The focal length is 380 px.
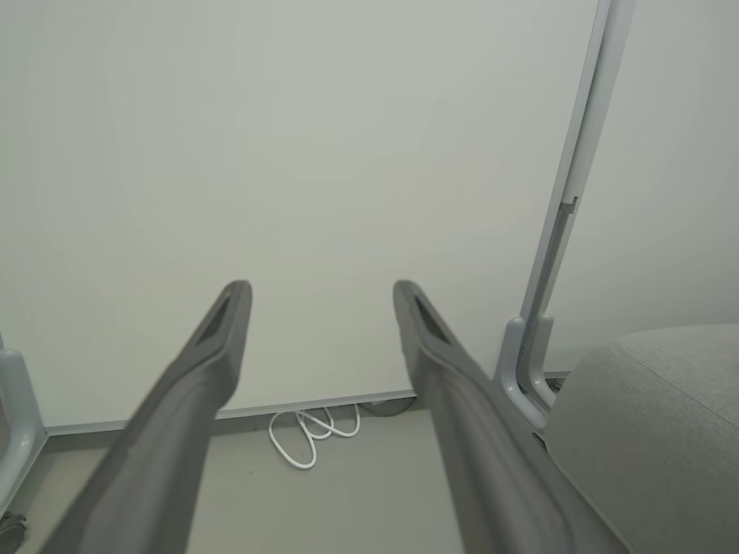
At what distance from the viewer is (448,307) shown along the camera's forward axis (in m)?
0.77

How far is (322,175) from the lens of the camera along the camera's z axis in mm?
593

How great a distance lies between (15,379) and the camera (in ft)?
1.81

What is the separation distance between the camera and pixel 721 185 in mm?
878

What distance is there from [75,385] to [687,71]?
4.110 ft

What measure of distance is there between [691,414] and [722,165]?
2.243 feet

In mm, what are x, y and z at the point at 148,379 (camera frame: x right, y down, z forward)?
(-389, 182, 631)

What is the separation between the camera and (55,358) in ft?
1.86

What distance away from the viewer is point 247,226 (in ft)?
1.92

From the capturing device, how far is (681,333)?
0.60 meters

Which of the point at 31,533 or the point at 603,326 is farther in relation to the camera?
the point at 603,326

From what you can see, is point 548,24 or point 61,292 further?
point 548,24

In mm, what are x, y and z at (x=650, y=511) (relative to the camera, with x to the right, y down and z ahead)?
(344, 288, 485)

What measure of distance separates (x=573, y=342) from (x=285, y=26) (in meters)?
0.90

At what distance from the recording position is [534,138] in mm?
687

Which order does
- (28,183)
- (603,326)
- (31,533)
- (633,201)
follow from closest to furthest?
1. (28,183)
2. (31,533)
3. (633,201)
4. (603,326)

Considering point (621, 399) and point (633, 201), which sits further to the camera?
point (633, 201)

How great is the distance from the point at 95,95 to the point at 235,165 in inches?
7.91

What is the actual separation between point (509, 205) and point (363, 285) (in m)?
0.31

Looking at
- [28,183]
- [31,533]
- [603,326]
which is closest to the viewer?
[28,183]

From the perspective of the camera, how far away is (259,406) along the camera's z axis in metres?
0.73

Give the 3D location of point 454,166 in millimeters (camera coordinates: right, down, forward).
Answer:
(144, -190, 659)

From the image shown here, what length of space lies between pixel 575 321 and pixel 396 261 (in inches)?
19.56
